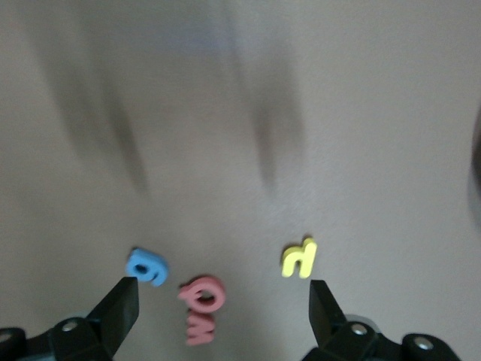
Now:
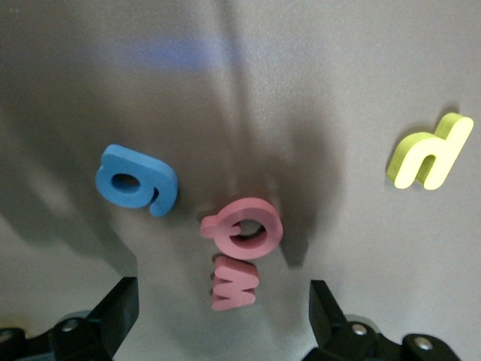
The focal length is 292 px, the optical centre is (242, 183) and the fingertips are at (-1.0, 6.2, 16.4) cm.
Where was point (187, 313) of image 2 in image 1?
[171, 347]
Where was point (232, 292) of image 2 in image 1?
[198, 333]
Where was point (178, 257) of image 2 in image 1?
[165, 310]
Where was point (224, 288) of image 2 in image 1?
[193, 330]
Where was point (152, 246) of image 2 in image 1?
[151, 302]
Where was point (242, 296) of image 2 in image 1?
[204, 336]
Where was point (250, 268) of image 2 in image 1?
[208, 318]
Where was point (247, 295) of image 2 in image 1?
[208, 335]
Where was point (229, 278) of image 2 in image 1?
[196, 324]
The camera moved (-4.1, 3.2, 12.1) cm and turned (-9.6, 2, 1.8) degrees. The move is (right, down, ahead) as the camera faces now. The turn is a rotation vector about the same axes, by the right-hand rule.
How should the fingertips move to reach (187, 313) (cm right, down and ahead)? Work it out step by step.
Match in image 1: (171, 347)
Lens distortion: small
Corrected for the turn = (171, 347) rotated by (9.6, -2, -1.8) degrees = (170, 291)
Shift in y = 291 - 313 = -22 px
Pixels from centre = 291 - 183 = 108 px
Depth = (focal length * move down - pixels from centre * move ahead) / shift = (292 * 3.2 - 108 * 12.1) / (-22) = (934.4 - 1306.8) / (-22) = -372.4 / (-22) = 16.9 cm
Right of the camera = (x - centre x) * depth / focal length = (187 - 242) * 16.9 / 292 = -3.2 cm
Down from the camera = (y - centre y) * depth / focal length = (313 - 183) * 16.9 / 292 = 7.5 cm
From the fingertips = (right, down, depth) - fingertips = (-3.2, 7.5, 16.9) - (-1.0, 6.2, 16.4) = (-2.2, 1.3, 0.5) cm
Is that point where the fingertips would close? maybe
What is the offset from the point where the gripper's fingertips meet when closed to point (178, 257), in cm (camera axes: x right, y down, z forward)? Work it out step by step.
Match in image 1: (165, 310)
Lens distortion: small
Corrected for the turn = (165, 310) rotated by (9.6, -2, -1.8) degrees = (162, 259)
Shift in x = 162 - 178 = -16 px
Pixels from centre = 162 - 242 = -80 px
Depth = (focal length * move right - pixels from centre * move ahead) / shift = (292 * (-4.1) - (-80) * 12.1) / (-16) = (-1197.2 - (-968)) / (-16) = -229.2 / (-16) = 14.3 cm
Right of the camera = (x - centre x) * depth / focal length = (178 - 242) * 14.3 / 292 = -3.1 cm
Down from the camera = (y - centre y) * depth / focal length = (257 - 183) * 14.3 / 292 = 3.6 cm
From the fingertips = (right, down, depth) - fingertips = (-3.1, 3.6, 14.3) - (-1.0, 6.2, 16.4) = (-2.1, -2.6, -2.1) cm
Is that point where the fingertips would close? no
